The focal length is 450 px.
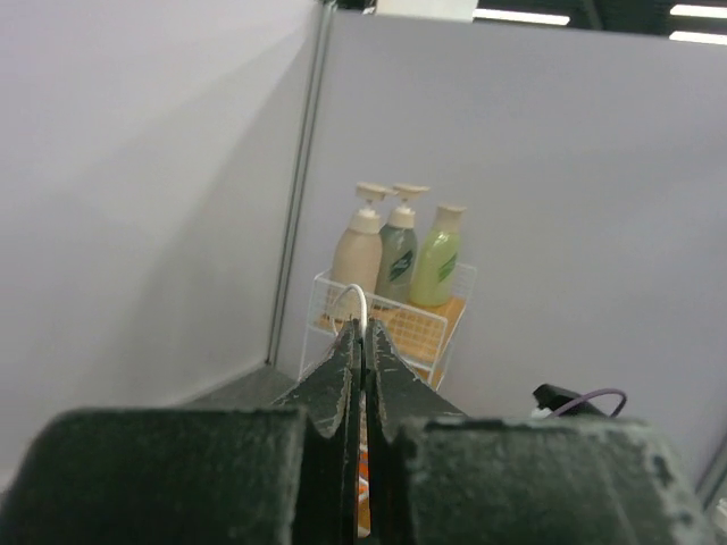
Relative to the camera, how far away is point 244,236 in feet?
3.479

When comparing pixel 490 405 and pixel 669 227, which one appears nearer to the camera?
pixel 669 227

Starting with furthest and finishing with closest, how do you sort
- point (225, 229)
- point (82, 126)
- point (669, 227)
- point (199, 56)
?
point (225, 229) > point (199, 56) > point (669, 227) > point (82, 126)

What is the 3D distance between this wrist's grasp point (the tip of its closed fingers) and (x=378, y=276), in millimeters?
571

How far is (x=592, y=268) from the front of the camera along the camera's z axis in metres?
0.817

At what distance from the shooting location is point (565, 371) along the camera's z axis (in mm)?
877

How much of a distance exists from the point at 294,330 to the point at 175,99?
661mm

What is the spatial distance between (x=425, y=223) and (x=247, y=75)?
477 mm

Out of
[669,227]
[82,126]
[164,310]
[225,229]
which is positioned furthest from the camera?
[225,229]

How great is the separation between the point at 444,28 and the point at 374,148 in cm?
27.5

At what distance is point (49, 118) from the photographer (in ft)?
2.102

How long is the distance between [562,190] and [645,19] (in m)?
3.904

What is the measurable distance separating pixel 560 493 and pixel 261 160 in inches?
41.85

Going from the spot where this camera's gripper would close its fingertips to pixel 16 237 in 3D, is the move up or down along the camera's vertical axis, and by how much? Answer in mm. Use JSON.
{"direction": "up", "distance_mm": 73}

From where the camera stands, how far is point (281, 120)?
1.027 metres

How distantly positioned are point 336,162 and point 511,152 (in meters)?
0.414

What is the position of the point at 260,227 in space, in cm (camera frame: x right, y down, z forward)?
(-27.0, -11.3, 109.6)

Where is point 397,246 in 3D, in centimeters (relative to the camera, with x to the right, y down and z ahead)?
(4.2, -4.2, 71.0)

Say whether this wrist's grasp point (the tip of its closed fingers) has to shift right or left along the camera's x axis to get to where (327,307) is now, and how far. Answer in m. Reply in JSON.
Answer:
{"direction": "left", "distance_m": 0.062}

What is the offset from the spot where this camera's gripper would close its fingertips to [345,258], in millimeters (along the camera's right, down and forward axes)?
(-33, -41, 491)

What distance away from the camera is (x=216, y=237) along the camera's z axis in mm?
989

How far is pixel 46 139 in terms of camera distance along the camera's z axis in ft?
2.123

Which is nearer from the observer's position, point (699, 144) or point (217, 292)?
point (699, 144)

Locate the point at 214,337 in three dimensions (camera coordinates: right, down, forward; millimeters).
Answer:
(-383, 157, 1088)

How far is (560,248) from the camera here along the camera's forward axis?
0.837 meters

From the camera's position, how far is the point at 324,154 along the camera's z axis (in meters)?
1.081

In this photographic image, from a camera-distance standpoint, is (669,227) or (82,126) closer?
(82,126)
